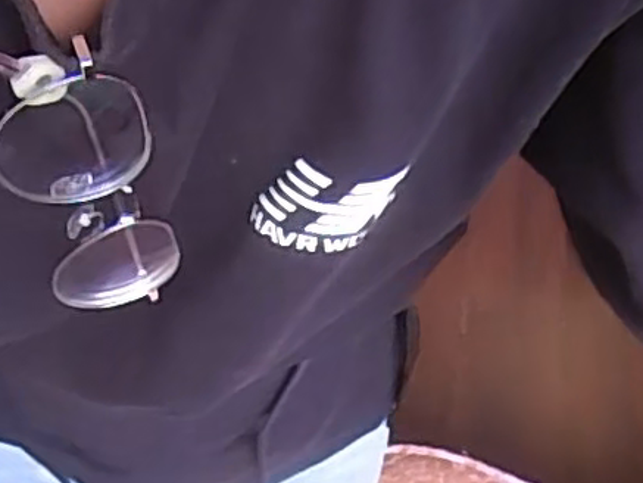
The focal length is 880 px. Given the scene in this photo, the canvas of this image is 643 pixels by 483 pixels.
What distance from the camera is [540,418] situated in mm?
1623

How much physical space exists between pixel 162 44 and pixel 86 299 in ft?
0.347

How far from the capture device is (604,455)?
1598mm

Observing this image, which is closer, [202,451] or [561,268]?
[202,451]

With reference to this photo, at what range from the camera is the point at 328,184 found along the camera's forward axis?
0.284 meters

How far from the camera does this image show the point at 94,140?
0.869 feet

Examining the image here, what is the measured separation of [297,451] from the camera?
0.544 metres

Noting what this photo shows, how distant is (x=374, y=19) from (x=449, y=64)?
0.029m

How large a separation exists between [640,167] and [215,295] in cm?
15.9

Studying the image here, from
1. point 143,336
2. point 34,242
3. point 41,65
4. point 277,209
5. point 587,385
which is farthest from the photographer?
point 587,385

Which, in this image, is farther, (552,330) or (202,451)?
(552,330)

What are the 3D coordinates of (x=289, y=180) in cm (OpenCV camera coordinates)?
(-1.1, -2.0, 29.4)

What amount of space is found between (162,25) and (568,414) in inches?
59.94

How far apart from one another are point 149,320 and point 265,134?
112 millimetres

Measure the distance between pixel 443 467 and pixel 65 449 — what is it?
630 mm

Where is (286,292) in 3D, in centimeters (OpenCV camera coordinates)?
(-1.3, 1.9, 33.0)

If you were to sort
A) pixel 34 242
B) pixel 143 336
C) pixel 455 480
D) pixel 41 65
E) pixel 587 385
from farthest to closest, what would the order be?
1. pixel 587 385
2. pixel 455 480
3. pixel 143 336
4. pixel 34 242
5. pixel 41 65

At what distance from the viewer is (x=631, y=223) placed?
274 millimetres

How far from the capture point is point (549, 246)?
180.5 centimetres

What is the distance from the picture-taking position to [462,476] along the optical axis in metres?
1.052

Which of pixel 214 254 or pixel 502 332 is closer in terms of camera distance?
pixel 214 254

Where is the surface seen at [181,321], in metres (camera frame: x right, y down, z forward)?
(-0.056, 0.032, 0.354)

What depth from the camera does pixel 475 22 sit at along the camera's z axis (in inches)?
9.86
